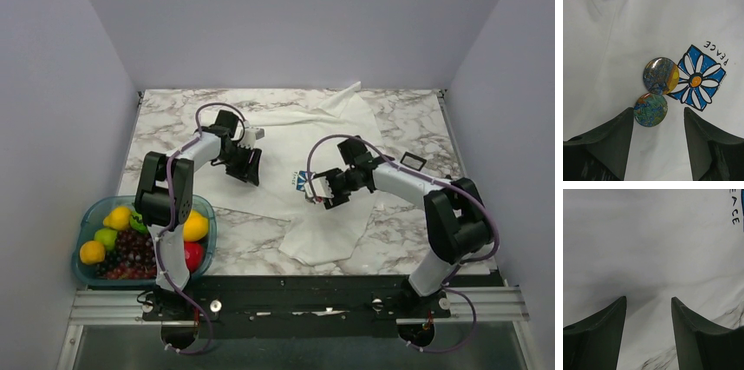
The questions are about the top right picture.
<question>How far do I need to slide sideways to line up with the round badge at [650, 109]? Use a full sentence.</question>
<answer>The lateral shift required before the jaws line up with the round badge at [650, 109] is 0.010 meters to the left.</answer>
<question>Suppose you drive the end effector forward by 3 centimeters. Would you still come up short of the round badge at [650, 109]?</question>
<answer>Nope.</answer>
